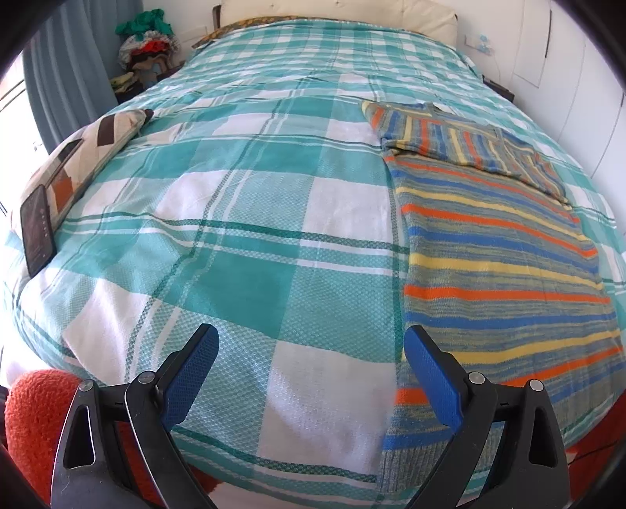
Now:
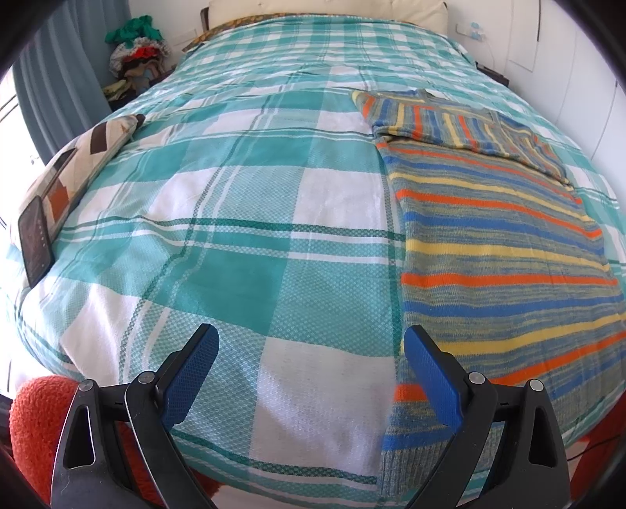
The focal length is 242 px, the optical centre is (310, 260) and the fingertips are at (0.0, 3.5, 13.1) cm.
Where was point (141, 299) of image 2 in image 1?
[151, 297]
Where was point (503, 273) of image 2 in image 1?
[499, 288]
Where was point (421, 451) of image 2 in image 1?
[418, 451]
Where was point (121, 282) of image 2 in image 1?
[129, 279]
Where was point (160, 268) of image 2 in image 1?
[169, 268]
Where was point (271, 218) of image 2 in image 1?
[281, 224]
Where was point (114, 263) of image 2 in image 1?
[120, 259]
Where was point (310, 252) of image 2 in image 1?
[318, 260]
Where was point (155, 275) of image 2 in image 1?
[165, 275]
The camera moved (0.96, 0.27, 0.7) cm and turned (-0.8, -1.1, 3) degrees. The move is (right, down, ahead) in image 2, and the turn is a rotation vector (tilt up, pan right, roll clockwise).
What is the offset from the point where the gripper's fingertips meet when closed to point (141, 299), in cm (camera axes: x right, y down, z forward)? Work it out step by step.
In image 1: (151, 297)
Lens distortion: too large to triangulate
Estimated depth ≈ 13.6 cm
Right of the camera ≈ -11.6 cm
Down from the camera ≈ 2.7 cm
From the fingertips = (right, down, depth) - fingertips = (-11.6, 2.7, 13.6) - (0.0, 3.5, 13.1) = (-11.6, -0.8, 0.5) cm
If I closed now, would that point be between the fingertips? no
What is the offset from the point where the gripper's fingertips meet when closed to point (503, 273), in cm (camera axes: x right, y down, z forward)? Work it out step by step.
In image 1: (499, 288)
Lens distortion: too large to triangulate
Estimated depth ≈ 14.5 cm
Right of the camera ≈ 15.2 cm
Down from the camera ≈ 1.1 cm
From the fingertips = (right, down, depth) - fingertips = (15.2, 1.1, 14.5) - (0.0, 3.5, 13.1) = (15.2, -2.4, 1.4) cm
If I closed now, would that point be between the fingertips? no
